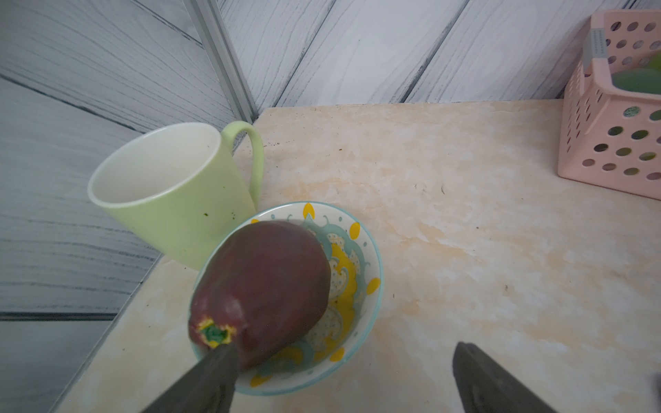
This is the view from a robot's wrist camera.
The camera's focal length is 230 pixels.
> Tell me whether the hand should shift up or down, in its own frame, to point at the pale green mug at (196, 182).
up
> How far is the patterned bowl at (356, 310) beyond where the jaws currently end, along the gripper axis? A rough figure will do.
about 5cm
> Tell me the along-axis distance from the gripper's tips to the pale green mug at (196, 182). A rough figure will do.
about 6cm
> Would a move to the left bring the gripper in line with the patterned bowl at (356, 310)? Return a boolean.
false
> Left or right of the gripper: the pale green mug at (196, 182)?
left
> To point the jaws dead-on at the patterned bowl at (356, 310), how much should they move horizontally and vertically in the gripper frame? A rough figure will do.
right by 1cm, then down by 4cm
